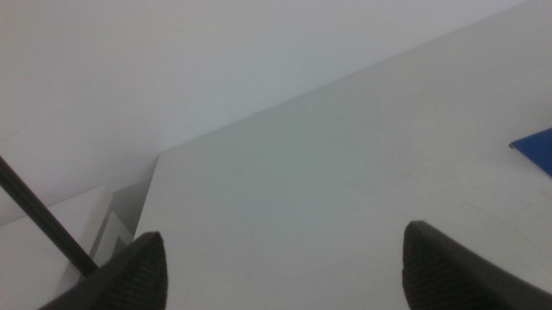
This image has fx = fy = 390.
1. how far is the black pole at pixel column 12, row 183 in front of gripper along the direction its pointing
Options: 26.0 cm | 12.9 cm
26.0 cm
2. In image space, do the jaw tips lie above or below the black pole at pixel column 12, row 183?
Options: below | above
below
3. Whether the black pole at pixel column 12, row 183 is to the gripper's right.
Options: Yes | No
No
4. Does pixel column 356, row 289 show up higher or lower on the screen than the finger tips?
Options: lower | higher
lower
